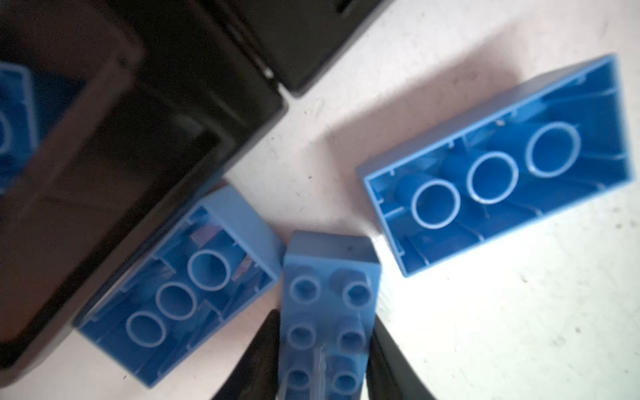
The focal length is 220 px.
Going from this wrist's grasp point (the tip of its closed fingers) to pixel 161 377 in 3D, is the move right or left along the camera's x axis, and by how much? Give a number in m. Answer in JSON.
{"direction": "left", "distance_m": 0.057}

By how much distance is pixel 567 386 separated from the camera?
10.4cm

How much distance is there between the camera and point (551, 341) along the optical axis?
0.098m

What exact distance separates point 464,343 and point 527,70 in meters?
0.104

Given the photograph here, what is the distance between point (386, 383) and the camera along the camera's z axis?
6.1cm

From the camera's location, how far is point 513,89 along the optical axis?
2.76 inches

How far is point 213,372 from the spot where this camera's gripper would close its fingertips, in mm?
60

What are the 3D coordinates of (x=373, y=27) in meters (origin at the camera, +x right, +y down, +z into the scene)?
(0.016, -0.050, 0.071)

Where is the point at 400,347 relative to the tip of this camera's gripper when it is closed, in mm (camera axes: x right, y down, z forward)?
(36, 13, 7)

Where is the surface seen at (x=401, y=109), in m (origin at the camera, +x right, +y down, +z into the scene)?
(0.027, -0.028, 0.077)

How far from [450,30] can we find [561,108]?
3.9 cm

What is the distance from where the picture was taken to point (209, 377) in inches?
4.25

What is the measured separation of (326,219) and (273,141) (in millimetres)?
33

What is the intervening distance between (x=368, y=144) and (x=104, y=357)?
152 mm

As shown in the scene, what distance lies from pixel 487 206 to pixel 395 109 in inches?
1.64

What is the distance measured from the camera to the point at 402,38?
0.234ft

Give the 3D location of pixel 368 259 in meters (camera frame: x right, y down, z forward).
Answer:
(0.015, 0.019, 0.071)

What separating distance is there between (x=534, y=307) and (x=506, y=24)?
103 mm

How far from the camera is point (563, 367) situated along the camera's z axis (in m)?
0.101

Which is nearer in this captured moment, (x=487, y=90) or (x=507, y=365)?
(x=487, y=90)

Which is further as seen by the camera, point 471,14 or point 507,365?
point 507,365

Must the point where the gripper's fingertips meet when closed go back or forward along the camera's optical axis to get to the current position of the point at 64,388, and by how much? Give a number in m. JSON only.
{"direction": "forward", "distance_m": 0.018}

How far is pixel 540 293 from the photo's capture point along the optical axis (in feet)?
0.305

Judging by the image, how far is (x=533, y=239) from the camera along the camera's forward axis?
0.287ft

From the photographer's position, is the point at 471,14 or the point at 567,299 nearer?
the point at 471,14
